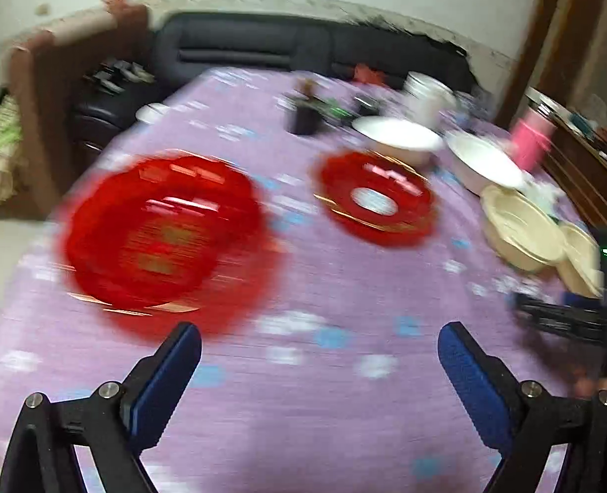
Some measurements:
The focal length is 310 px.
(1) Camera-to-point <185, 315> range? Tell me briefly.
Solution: Roughly 23.3 centimeters from the viewpoint.
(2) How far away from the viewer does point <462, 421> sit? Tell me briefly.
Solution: About 19.7 centimeters.
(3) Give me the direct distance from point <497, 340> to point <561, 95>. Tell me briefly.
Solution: About 168.2 centimeters.
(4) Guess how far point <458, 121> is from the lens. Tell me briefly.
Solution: Point <458, 121> sits about 66.0 centimeters away.
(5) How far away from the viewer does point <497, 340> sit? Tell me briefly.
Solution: 25.5 centimeters from the camera.
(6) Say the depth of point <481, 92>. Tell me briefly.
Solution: Maybe 57.2 centimeters.
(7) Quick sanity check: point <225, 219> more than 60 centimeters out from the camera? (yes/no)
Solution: no
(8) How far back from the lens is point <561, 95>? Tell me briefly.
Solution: 104.2 centimeters, roughly.
